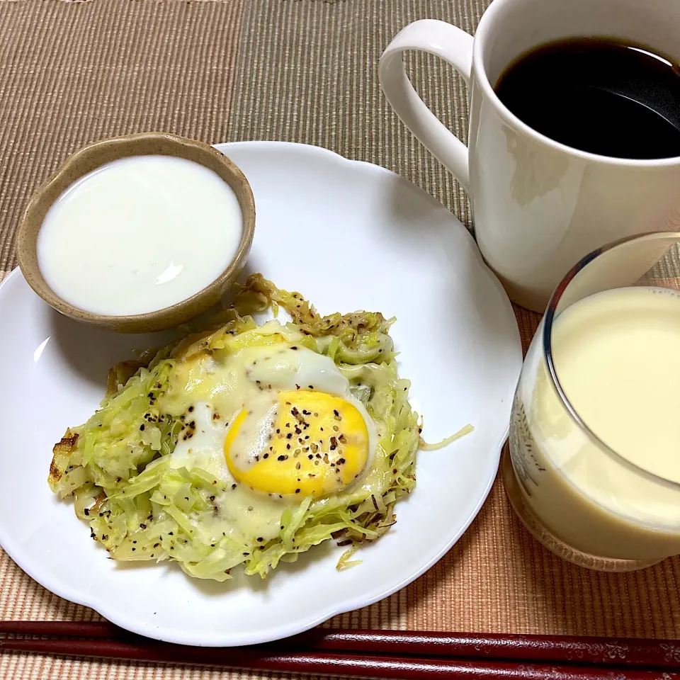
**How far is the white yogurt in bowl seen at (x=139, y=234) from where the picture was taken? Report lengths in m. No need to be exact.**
0.39 m

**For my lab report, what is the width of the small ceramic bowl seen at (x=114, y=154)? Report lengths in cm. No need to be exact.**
10 cm

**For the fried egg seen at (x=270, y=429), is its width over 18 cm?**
no

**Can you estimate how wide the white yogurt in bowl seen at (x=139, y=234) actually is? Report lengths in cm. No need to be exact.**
8 cm

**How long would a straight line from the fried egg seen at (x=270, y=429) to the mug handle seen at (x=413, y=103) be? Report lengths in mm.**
135 mm

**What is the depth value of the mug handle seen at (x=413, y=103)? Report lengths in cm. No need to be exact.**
38 cm

